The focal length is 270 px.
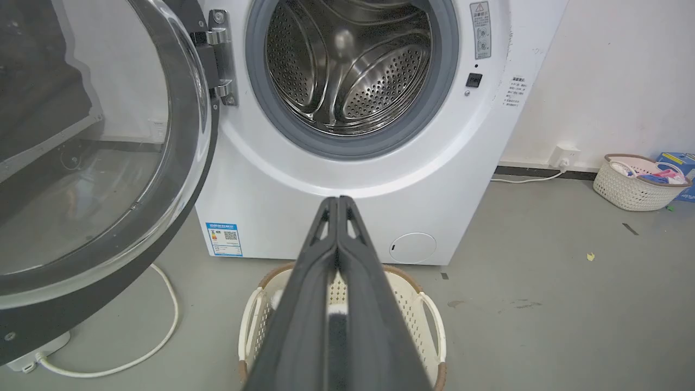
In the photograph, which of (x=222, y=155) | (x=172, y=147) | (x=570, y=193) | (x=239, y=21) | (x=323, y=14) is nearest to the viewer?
(x=172, y=147)

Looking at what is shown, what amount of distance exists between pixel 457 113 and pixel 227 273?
615mm

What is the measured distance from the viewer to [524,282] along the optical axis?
70.1 cm

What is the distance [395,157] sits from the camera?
516 millimetres

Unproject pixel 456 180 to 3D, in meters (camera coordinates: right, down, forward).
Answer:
(0.223, -0.018, 0.527)

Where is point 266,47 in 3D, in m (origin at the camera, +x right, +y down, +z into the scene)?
(-0.125, -0.227, 0.416)

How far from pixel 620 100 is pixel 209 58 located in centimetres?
142.7

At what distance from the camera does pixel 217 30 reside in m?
0.379

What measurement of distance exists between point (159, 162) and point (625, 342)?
98.8 centimetres

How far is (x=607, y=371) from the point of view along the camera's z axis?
0.517 meters

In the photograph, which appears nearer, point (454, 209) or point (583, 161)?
point (454, 209)

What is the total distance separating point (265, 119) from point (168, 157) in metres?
0.201

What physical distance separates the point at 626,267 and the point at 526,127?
1.892 ft

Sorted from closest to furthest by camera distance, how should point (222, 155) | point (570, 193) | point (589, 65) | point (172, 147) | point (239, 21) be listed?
point (172, 147), point (239, 21), point (222, 155), point (589, 65), point (570, 193)

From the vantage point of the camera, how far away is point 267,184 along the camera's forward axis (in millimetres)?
523

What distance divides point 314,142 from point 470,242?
1.953 ft

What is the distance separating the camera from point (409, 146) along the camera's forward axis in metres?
0.504

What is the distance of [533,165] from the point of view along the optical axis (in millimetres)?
1135

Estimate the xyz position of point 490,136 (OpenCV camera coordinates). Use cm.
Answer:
(26.3, -9.6, 47.4)

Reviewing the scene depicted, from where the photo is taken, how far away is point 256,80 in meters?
0.430

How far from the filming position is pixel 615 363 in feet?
1.744

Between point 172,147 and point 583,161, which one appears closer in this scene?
point 172,147

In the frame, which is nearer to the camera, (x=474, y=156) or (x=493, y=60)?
(x=493, y=60)
